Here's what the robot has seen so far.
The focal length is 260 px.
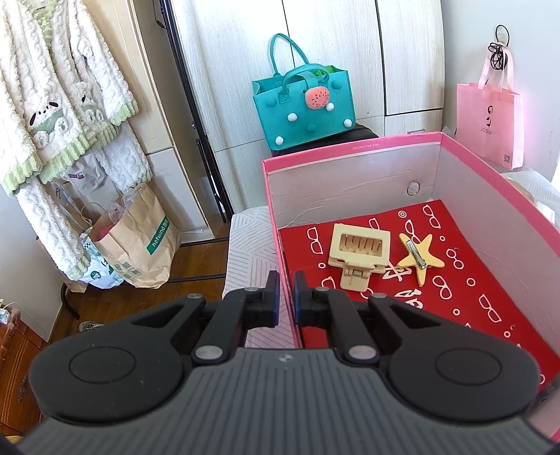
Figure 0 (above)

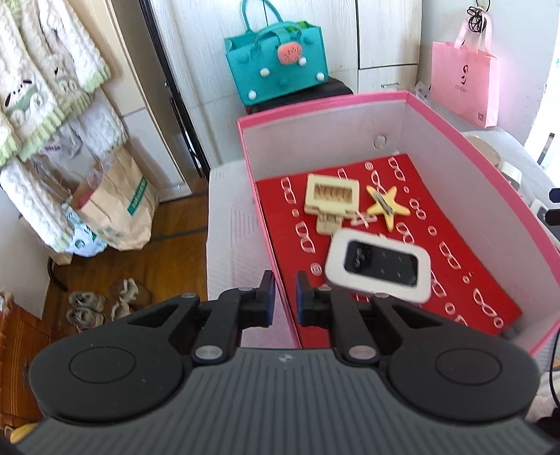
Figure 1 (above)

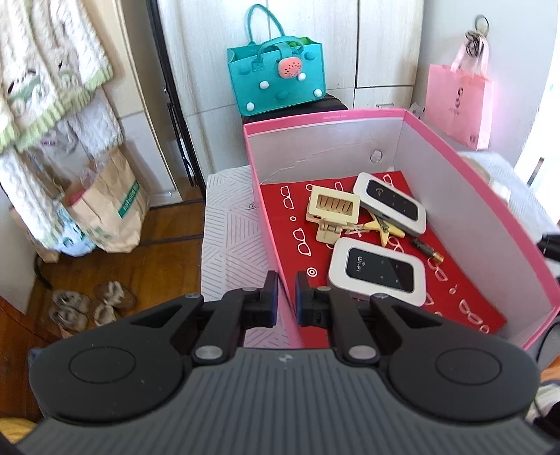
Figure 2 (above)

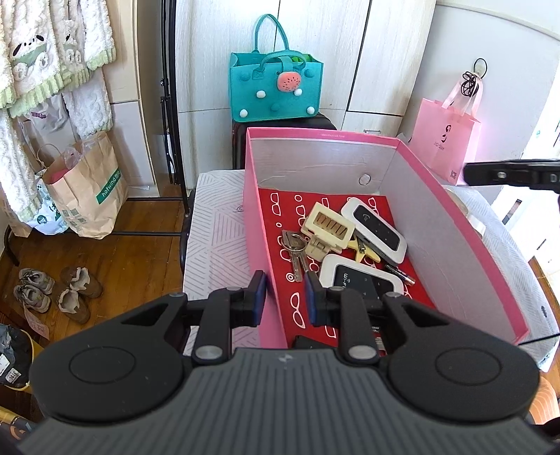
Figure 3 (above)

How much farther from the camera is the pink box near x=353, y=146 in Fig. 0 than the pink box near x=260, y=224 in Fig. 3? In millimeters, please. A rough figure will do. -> 63
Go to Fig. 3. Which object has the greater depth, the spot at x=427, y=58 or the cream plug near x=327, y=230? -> spot at x=427, y=58
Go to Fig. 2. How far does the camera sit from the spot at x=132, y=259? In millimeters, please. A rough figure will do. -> 1078
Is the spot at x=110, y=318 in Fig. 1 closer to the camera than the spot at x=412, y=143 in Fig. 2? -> No.
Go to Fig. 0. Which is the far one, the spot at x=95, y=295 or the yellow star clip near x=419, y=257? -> spot at x=95, y=295
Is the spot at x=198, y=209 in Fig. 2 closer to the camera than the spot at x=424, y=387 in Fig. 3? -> No.
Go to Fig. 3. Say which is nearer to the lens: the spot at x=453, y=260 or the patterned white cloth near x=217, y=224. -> spot at x=453, y=260
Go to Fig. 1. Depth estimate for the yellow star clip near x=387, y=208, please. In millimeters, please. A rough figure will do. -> 256
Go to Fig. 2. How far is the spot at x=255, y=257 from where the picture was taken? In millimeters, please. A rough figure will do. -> 278
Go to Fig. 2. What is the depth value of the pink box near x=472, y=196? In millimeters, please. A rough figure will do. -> 201
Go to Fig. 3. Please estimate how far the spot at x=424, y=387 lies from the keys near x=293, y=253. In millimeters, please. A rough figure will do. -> 224
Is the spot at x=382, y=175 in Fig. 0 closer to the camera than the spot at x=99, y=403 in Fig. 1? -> No.
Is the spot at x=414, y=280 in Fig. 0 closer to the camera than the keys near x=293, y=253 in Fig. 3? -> Yes.
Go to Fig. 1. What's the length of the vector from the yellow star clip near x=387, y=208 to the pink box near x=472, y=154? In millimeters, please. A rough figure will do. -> 106
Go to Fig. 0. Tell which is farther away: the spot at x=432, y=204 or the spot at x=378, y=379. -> spot at x=432, y=204
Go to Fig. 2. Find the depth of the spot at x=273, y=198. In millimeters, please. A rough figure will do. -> 294
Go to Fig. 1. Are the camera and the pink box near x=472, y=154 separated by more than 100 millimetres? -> Yes.
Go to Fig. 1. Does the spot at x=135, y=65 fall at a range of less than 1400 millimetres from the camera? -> Yes.
